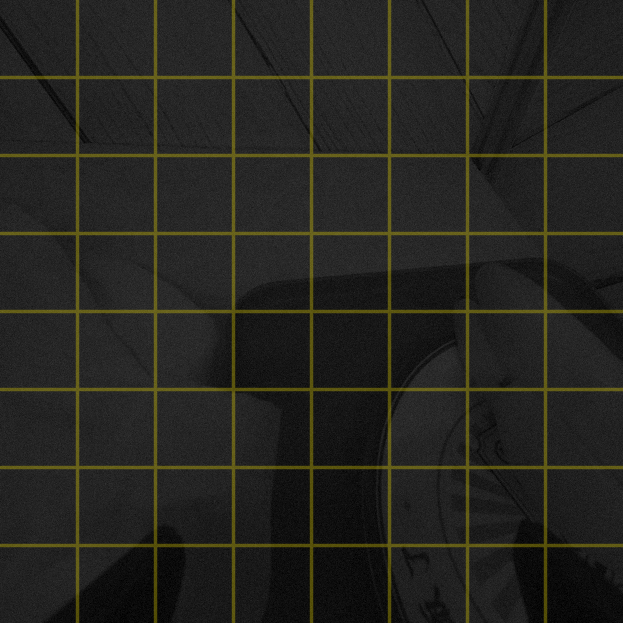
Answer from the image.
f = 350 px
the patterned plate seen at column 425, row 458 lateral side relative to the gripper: Right.
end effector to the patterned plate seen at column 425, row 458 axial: 0.06 m.
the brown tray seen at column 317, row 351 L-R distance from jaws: 0.03 m left.
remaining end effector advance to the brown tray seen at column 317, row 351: 0.12 m.
